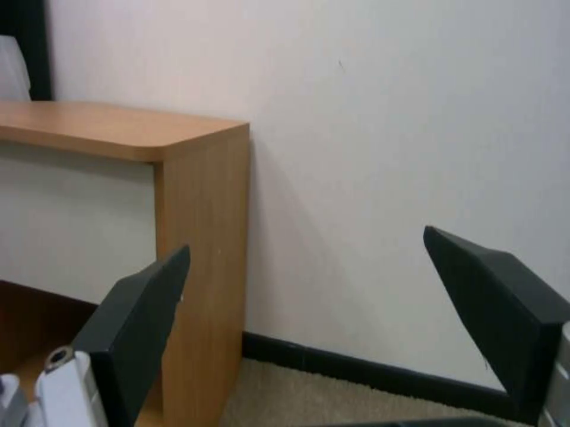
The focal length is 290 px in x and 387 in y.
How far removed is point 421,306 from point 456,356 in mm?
121

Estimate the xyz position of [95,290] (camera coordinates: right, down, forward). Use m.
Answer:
(-0.237, 0.075, 0.352)

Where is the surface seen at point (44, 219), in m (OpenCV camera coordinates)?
(-0.291, 0.009, 0.341)

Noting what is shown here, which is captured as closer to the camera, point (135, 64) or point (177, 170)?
point (177, 170)

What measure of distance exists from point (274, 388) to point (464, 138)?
1.815 feet

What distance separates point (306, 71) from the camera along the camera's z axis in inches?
22.18

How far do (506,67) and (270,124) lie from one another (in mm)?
431

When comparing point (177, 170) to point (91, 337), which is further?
point (177, 170)

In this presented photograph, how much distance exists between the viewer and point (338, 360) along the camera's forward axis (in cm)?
67.6

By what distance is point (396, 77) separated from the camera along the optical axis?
53.9 centimetres

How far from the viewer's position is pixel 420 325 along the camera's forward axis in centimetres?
63.1

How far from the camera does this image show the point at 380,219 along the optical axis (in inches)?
23.51

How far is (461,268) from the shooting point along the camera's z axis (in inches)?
3.82

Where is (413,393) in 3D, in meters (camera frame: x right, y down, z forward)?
(0.288, 0.316, 0.657)

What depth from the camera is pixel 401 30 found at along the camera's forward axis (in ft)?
1.713

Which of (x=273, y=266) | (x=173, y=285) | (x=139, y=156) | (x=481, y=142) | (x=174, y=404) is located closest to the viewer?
(x=173, y=285)

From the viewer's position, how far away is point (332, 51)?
0.548 metres

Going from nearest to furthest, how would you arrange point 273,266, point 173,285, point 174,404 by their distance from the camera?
1. point 173,285
2. point 174,404
3. point 273,266

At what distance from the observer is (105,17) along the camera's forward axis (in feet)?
1.990

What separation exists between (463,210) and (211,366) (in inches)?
20.67

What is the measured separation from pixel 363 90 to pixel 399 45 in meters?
0.084

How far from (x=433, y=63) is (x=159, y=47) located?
541 millimetres
